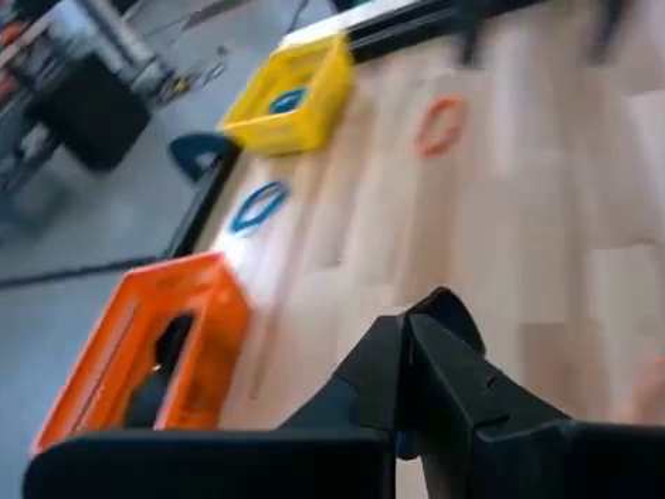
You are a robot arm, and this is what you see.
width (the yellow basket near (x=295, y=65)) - 6.4 inches
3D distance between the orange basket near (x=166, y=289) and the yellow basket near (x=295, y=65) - 13.4 inches
